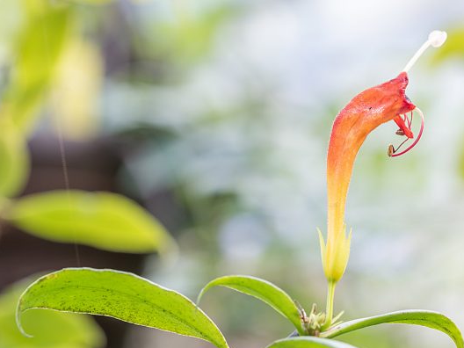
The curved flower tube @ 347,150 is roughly 1.7 cm across.
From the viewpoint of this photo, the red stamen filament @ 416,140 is 27.9 cm away.
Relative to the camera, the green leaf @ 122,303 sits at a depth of 23.9 cm.
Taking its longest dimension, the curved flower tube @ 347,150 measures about 7.6 cm.
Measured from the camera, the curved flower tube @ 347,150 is 25.8 cm away.
